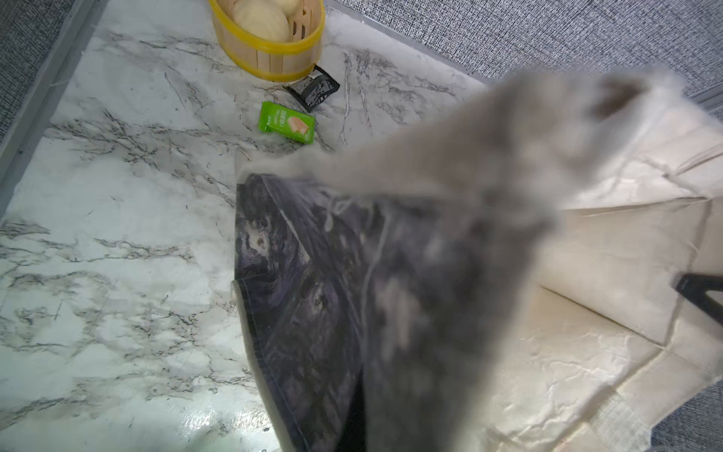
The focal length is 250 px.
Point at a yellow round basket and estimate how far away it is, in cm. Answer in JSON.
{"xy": [270, 62], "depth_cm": 37.1}
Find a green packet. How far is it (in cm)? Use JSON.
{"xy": [287, 122], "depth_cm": 38.4}
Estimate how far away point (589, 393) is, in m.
0.175
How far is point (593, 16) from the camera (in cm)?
48.9
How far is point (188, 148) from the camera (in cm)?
34.4
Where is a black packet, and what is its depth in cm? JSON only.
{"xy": [313, 88], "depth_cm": 40.2}
